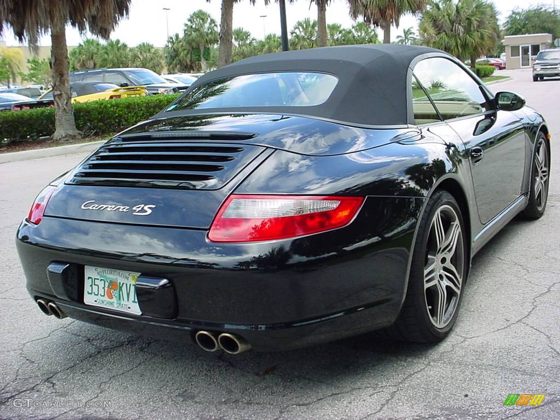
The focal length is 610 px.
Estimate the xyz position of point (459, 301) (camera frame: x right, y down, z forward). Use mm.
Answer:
(933, 476, 3184)

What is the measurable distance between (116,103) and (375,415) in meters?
14.4

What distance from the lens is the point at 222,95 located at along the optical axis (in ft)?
11.8

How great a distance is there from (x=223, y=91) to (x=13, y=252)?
8.62ft

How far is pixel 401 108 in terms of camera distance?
3164mm

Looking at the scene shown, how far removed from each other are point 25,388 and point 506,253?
10.7 feet

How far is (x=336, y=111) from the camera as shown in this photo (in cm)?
297

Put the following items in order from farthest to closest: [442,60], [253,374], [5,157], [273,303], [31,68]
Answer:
[31,68] > [5,157] > [442,60] > [253,374] > [273,303]

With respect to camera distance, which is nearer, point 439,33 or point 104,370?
point 104,370

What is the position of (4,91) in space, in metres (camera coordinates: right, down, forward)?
(-13.33, -5.75, 29.62)

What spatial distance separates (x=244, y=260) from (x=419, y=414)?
35.7 inches

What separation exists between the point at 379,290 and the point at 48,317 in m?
2.11

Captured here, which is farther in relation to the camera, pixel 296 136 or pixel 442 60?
pixel 442 60

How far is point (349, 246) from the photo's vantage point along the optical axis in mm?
2396

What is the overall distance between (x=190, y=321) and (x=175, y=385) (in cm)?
50

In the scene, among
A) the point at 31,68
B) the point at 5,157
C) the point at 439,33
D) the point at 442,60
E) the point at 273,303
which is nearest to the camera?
the point at 273,303

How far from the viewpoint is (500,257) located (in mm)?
4320

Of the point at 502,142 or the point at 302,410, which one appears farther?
the point at 502,142

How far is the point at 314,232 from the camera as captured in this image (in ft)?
7.64

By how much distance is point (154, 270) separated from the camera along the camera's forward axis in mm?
2383

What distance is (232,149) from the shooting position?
8.67ft

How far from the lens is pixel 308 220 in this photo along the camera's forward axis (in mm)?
2342

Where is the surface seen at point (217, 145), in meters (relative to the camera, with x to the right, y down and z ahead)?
(-0.27, -0.28, 2.69)
